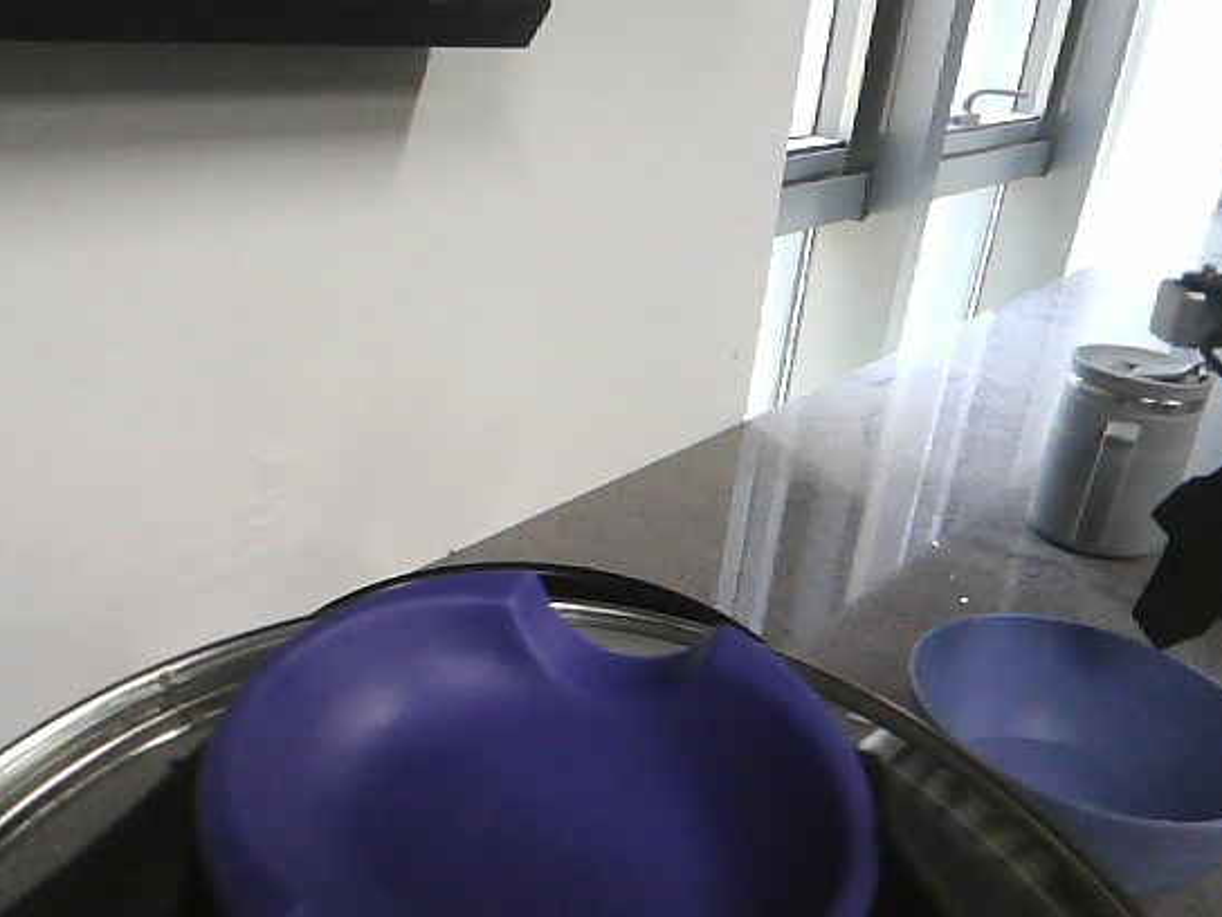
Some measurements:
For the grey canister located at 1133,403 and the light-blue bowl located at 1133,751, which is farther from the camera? The grey canister
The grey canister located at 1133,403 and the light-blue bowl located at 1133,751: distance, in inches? 10.9 inches
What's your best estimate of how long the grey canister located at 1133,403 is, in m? 0.142 meters
